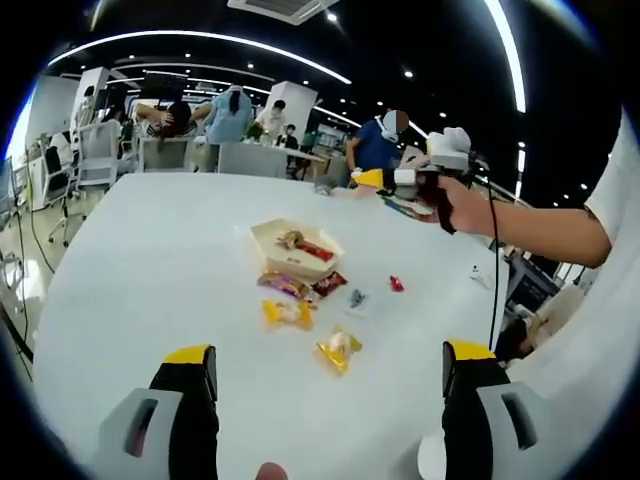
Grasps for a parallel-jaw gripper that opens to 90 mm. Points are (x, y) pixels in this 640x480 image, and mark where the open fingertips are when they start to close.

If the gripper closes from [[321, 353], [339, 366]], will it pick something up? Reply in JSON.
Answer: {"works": false, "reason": "too_narrow"}

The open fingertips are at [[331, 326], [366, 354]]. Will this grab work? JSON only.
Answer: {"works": false, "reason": "slips"}

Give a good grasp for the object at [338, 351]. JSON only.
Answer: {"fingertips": [[314, 356], [346, 329]]}

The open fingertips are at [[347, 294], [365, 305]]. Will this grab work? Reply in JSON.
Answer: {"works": true}

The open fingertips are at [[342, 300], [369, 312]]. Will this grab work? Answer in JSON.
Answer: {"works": false, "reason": "slips"}

